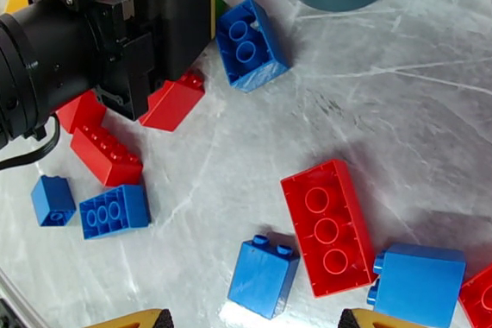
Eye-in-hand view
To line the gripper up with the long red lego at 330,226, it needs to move 3.7 cm to the right.
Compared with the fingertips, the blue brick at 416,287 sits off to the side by 7.0 cm to the right.
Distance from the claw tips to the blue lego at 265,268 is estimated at 10.5 cm.
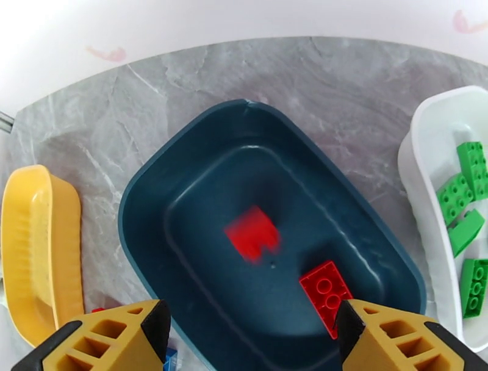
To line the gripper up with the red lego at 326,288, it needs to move 6.0 cm to the right.
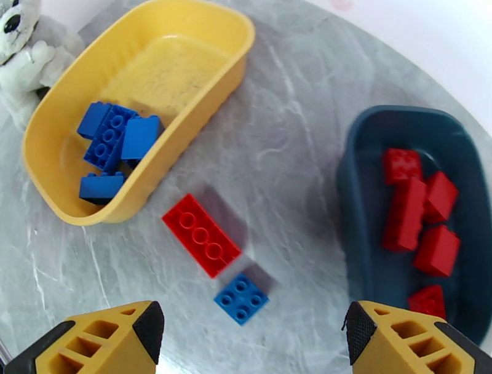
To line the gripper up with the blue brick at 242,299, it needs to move 1.0 cm to the left.
